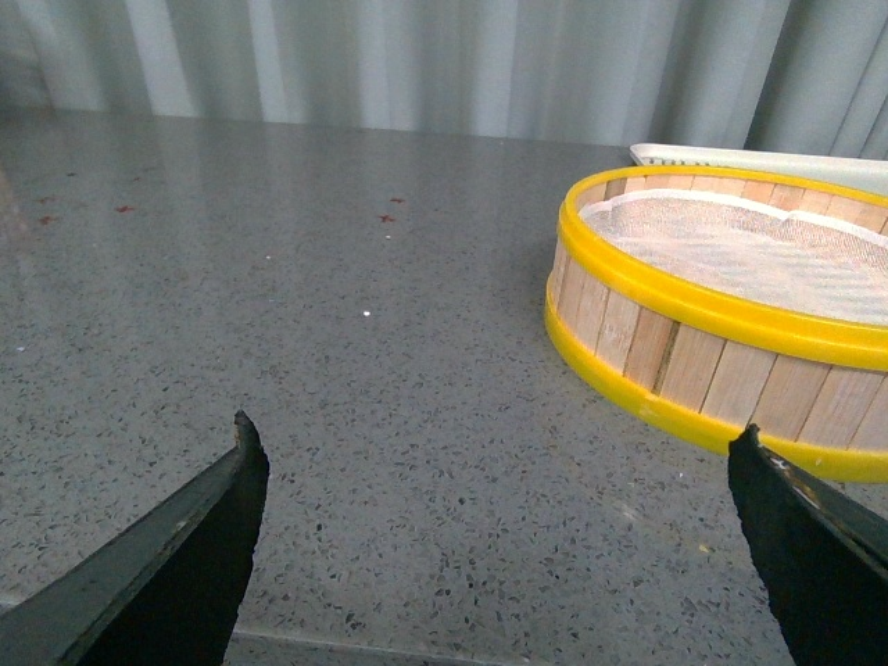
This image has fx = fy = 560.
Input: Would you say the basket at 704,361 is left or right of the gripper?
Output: It's right for the basket at 704,361.
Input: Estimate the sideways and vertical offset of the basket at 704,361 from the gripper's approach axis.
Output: The gripper should go 9.5 centimeters right and 4.7 centimeters down.
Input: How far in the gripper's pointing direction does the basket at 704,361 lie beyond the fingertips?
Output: About 10.9 centimeters, forward only.
